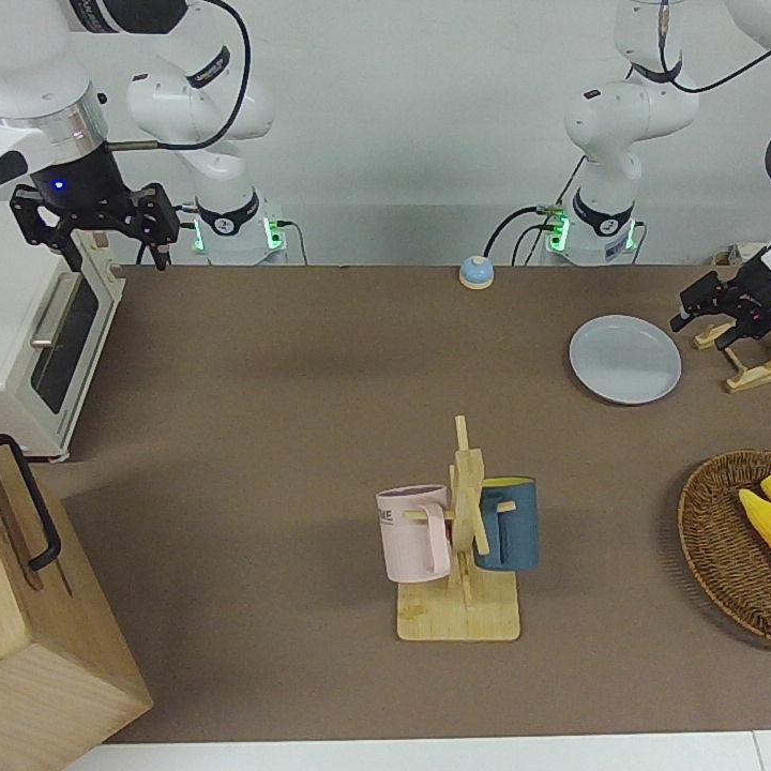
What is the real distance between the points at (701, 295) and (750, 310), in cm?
7.9
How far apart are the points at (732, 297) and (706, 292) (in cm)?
4.3
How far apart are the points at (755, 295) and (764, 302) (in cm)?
1.6
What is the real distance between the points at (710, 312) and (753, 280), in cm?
7.1
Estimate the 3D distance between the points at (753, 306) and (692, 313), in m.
0.083
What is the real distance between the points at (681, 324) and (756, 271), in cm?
12.4
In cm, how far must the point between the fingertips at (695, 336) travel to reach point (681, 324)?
5.2
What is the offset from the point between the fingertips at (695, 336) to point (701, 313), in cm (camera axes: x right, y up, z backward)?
-1.5, 2.9, 5.9
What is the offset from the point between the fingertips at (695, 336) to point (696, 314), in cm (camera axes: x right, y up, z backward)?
-2.3, 2.8, 5.9
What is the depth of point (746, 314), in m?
0.928
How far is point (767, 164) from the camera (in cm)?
83.6
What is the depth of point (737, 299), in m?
0.911
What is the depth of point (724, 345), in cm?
99.3
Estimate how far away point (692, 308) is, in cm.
92.4
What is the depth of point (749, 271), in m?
0.884
